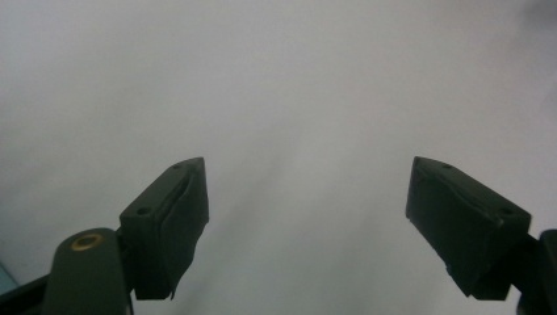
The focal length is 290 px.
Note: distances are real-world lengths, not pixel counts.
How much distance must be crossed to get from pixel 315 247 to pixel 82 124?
6.01 inches

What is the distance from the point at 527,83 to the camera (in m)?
0.229

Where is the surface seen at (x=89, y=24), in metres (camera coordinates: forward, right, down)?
(0.179, -0.120, -0.085)

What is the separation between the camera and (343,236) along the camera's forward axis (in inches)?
6.70

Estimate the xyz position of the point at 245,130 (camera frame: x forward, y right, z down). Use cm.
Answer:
(17.8, -2.1, -1.7)

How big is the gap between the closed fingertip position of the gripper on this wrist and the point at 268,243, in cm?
6.6

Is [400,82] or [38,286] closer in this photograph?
[38,286]

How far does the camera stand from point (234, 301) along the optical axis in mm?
151

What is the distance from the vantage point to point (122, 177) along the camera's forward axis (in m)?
0.159

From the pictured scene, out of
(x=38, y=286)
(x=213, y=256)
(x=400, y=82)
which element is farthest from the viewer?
(x=400, y=82)

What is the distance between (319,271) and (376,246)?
0.039 m

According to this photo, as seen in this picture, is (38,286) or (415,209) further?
(415,209)

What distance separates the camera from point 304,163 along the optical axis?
0.179 metres

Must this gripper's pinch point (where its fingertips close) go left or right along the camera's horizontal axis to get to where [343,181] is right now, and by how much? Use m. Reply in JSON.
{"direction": "right", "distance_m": 0.031}

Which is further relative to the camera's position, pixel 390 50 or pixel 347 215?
pixel 390 50

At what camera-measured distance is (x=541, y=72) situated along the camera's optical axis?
0.235 m

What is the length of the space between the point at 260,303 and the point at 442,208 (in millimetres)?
112

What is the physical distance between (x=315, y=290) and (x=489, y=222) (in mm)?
114

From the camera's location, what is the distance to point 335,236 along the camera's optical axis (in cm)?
16.9

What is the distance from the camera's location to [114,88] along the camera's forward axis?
0.562ft

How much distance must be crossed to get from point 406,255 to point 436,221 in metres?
0.104

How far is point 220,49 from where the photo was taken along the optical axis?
19.0 cm

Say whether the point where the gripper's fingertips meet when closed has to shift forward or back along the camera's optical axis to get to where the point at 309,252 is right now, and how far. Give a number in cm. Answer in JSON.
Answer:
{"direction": "forward", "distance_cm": 5.1}

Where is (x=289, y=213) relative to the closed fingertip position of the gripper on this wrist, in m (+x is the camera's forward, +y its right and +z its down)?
(0.055, -0.003, 0.025)

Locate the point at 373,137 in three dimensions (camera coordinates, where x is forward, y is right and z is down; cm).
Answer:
(19.2, 6.4, -1.4)

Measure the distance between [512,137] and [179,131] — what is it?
239 millimetres

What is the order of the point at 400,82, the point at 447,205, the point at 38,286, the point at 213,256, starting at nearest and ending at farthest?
1. the point at 38,286
2. the point at 447,205
3. the point at 213,256
4. the point at 400,82
